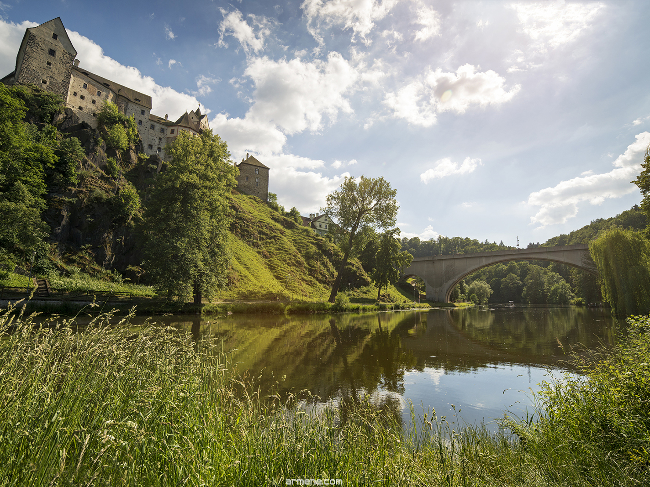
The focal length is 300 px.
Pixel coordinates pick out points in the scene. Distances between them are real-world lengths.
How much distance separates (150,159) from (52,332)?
2163 inches

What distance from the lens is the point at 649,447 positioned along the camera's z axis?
3267mm

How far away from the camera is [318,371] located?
9.39 metres

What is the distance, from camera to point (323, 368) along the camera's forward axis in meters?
9.84

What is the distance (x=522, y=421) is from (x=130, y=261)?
4038 cm

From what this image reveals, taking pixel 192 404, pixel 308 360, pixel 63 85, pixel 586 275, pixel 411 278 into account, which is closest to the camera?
pixel 192 404

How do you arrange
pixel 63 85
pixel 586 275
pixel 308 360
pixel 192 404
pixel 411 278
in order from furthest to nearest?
pixel 411 278 → pixel 586 275 → pixel 63 85 → pixel 308 360 → pixel 192 404

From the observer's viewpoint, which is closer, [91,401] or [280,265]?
[91,401]

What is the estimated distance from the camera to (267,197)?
7439cm

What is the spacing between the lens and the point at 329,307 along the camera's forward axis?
3335 centimetres

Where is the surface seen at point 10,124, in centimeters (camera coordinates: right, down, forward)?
(-3022, -1139, 2787)

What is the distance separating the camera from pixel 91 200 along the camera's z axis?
34.5 m

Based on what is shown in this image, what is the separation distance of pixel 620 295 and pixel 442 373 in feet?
85.9

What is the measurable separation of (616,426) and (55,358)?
6708mm

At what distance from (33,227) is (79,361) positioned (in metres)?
26.3

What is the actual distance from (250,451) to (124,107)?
75.7 metres

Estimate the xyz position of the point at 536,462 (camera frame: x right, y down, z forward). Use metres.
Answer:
(2.55, 2.66, 3.76)

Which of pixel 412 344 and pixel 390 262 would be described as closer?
pixel 412 344

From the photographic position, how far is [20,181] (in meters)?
25.9

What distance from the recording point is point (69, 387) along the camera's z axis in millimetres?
2574

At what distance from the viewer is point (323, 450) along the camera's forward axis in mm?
3094

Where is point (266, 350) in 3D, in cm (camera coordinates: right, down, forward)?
(-236, 429, 1196)

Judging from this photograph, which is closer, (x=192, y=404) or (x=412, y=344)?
(x=192, y=404)
